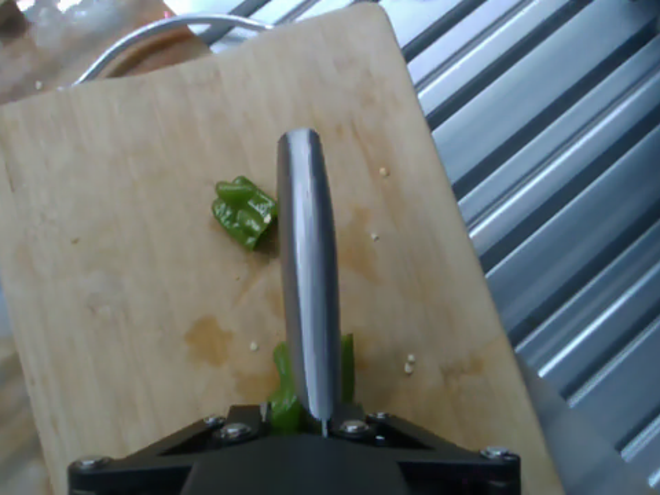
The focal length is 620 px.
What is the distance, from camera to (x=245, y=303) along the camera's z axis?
0.314 m

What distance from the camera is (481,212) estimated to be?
0.350 m

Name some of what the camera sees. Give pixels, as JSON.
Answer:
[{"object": "knife", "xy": [308, 275]}]

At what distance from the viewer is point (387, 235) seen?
32.5 centimetres

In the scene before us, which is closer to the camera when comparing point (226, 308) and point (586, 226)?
point (226, 308)

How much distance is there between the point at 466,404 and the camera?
1.026ft

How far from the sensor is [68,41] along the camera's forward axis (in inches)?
13.75

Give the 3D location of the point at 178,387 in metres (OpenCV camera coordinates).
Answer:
(-0.075, 0.069, 0.306)

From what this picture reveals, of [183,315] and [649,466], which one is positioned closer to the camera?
[183,315]

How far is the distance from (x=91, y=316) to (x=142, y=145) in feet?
0.305

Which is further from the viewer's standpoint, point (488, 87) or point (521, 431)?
point (488, 87)

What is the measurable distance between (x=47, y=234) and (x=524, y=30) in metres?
0.292

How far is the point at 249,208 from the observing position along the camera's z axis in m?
0.306

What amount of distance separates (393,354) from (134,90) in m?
0.196

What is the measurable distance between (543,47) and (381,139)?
0.120m

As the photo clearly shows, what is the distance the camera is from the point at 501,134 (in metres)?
0.359

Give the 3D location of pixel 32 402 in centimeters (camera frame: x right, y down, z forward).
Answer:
(-14.5, 7.6, 30.0)

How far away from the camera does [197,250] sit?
31.7 centimetres
